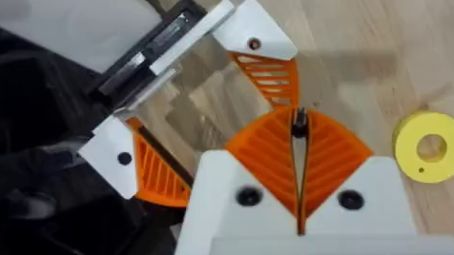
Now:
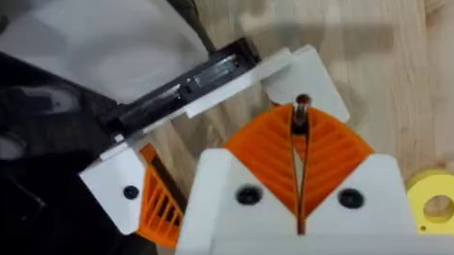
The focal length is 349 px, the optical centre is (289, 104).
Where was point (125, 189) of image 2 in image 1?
[119, 157]
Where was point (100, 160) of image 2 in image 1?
[93, 135]
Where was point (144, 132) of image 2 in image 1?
[130, 109]
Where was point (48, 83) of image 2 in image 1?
[65, 137]
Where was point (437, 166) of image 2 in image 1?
[420, 109]
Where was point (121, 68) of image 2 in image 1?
[83, 31]
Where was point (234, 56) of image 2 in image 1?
[183, 14]
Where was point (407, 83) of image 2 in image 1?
[371, 36]
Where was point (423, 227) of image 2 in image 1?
[421, 169]
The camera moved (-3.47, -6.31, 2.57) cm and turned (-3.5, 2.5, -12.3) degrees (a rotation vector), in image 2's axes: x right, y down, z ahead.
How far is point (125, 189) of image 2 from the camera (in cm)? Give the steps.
Same point in image 1: (119, 157)
Lens distortion: small
Without the rotation = (119, 157) rotated by (3.5, -2.5, 12.3) degrees = (95, 97)
Shift in y = 97 - 189 = -92 px
Pixels from centre = 97 - 104 = -7 px
Depth = (focal length * move down - pixels from centre * move ahead) / shift = (349 * (-6.31) - (-7) * 2.57) / (-92) = (-2202.19 - (-17.99)) / (-92) = -2184.2 / (-92) = 23.7 cm
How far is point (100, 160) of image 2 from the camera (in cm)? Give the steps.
Same point in image 1: (93, 135)
Lens distortion: small
Without the rotation = (93, 135) rotated by (3.5, -2.5, 12.3) degrees = (73, 69)
Shift in y = 69 - 160 = -91 px
Pixels from centre = 69 - 104 = -35 px
Depth = (focal length * move down - pixels from centre * move ahead) / shift = (349 * (-6.31) - (-35) * 2.57) / (-91) = (-2202.19 - (-89.95)) / (-91) = -2112.24 / (-91) = 23.2 cm
